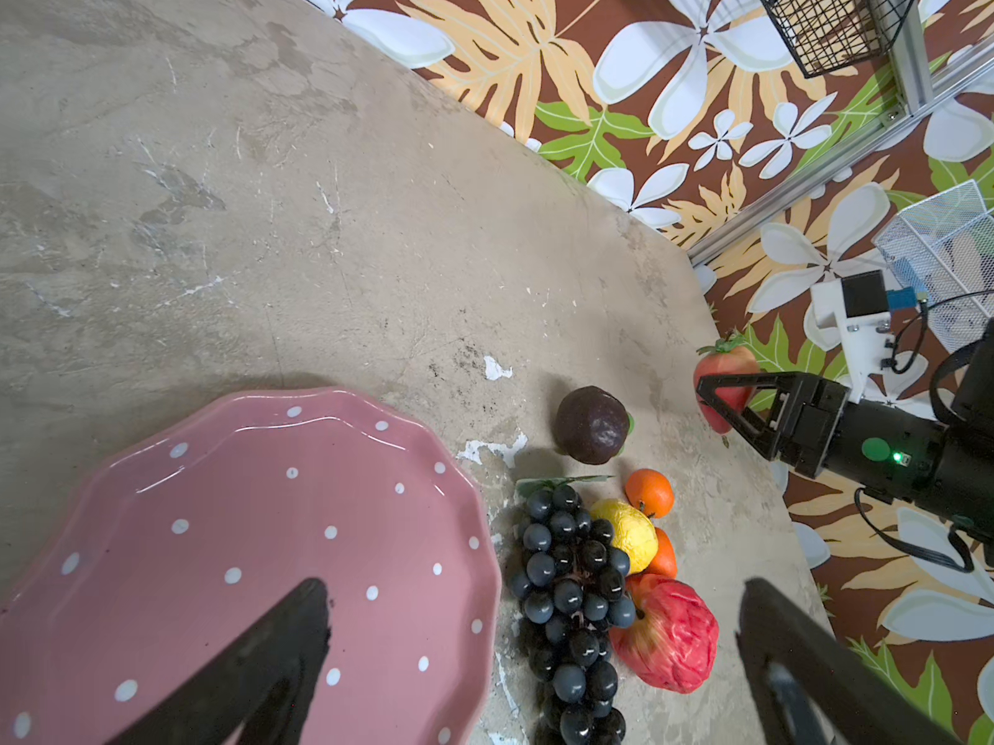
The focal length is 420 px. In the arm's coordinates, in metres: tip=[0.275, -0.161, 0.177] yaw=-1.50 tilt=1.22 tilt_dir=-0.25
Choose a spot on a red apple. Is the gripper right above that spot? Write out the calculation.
Red apple: pixel (667, 645)
Going straight down, the gripper lands at: (303, 650)
Gap right in the image ≈ 0.208 m
Gap up in the image ≈ 0.010 m
Image right, in the arm's axes = (cos(yaw), sin(yaw)) = (cos(-1.50), sin(-1.50)) = (0.071, -0.997)
Image up, in the arm's axes = (-sin(yaw), cos(yaw)) = (0.997, 0.071)
Move = gap right × image right + gap up × image up = 0.208 × (0.071, -0.997) + 0.010 × (0.997, 0.071) = (0.025, -0.207) m
Target = tip + move = (0.275, -0.161) + (0.025, -0.207) = (0.300, -0.368) m
Length of the move = √(0.025² + (-0.207)²) = 0.209 m
Lined up (within 0.02 m)? 0.209 ≥ 0.02, so no
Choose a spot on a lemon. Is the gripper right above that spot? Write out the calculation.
Lemon: pixel (638, 539)
Going straight down, the gripper lands at: (303, 650)
Gap right in the image ≈ 0.199 m
Gap up in the image ≈ 0.072 m
Image right, in the arm's axes = (cos(yaw), sin(yaw)) = (cos(-1.50), sin(-1.50)) = (0.071, -0.997)
Image up, in the arm's axes = (-sin(yaw), cos(yaw)) = (0.997, 0.071)
Move = gap right × image right + gap up × image up = 0.199 × (0.071, -0.997) + 0.072 × (0.997, 0.071) = (0.086, -0.193) m
Target = tip + move = (0.275, -0.161) + (0.086, -0.193) = (0.361, -0.354) m
Length of the move = √(0.086² + (-0.193)²) = 0.211 m
Lined up (within 0.02 m)? 0.211 ≥ 0.02, so no
